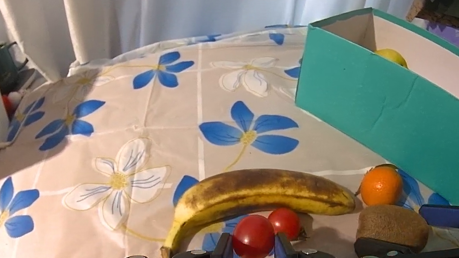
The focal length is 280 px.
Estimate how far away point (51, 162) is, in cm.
27.6
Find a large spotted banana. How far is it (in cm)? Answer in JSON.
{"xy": [232, 193], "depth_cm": 22.7}
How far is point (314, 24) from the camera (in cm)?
28.1
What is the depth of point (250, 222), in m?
0.150
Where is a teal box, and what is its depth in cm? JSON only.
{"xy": [446, 119], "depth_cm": 22.0}
